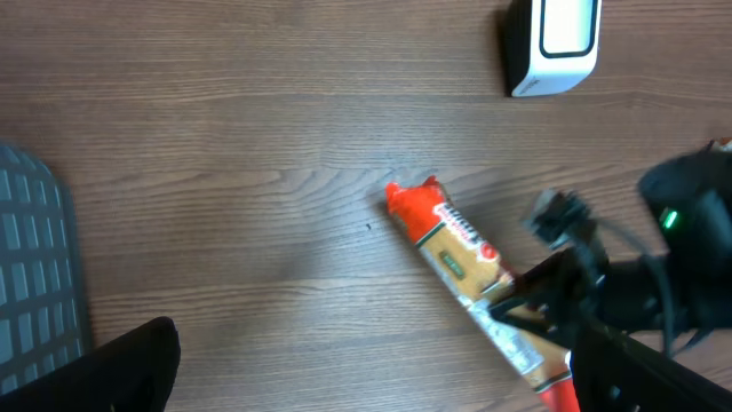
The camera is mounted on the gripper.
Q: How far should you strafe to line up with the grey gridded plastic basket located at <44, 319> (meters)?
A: My estimate is 0.250 meters to the left.
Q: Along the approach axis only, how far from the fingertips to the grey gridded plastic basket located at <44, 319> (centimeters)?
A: Approx. 14.5 centimeters.
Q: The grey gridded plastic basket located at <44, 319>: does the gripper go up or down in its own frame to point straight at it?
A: It's down in the gripper's frame.
